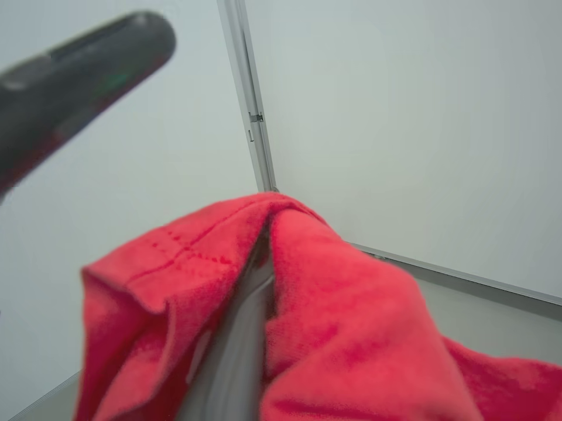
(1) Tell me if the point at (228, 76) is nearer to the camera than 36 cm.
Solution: No.
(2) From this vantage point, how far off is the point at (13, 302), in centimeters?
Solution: That's 53.0 cm.
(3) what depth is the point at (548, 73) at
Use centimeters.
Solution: Maybe 48.7 cm.
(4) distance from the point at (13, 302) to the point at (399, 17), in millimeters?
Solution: About 963 mm apart.
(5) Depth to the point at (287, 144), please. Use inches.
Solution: Its depth is about 36.6 in.
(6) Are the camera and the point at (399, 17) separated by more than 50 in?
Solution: No.
